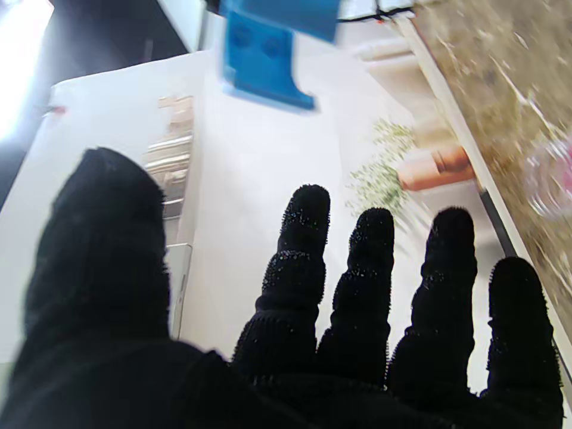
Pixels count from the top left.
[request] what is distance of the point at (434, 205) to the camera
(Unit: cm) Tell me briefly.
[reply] The camera sees the point at (434, 205) at a depth of 66 centimeters.
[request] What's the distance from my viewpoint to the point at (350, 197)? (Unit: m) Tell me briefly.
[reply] The point at (350, 197) has a depth from the camera of 0.73 meters.
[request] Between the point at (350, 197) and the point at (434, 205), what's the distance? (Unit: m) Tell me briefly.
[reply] The Euclidean distance from the point at (350, 197) to the point at (434, 205) measures 0.18 meters.
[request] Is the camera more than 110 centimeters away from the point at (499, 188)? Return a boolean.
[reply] false
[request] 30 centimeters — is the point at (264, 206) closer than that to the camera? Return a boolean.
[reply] false
